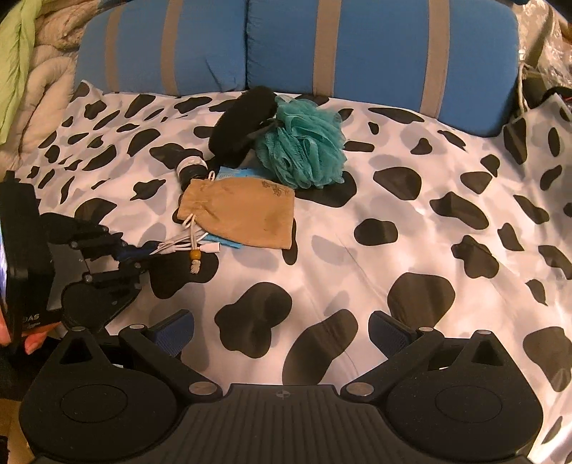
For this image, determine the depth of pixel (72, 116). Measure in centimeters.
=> 53.3 cm
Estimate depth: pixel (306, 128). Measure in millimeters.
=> 272 mm
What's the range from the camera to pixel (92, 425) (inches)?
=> 1.4 in
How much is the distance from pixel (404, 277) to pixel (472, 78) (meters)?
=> 0.442 m
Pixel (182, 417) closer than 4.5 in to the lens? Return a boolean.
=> True
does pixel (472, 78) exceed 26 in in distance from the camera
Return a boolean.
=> False
